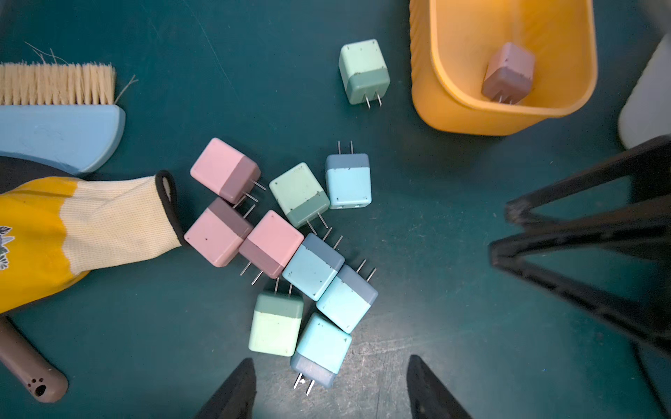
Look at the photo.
Which side of the photo, top or bottom, should a crop start from so that the teal plug near (321, 347) disappears before the yellow work glove?
Answer: Bottom.
To close the gap between the yellow work glove and the lone green plug near (362, 71) by moving only the yellow work glove, which way should the arm slide it in the image, left or right?
Answer: Right.
Sweeping your gaze down the frame from its upper edge, which would you notice first, the teal plug near (321, 347) or the yellow work glove?
Answer: The yellow work glove.
Is the yellow work glove inside a full-height crop that spans from the image's right edge to the gripper?
Answer: No.
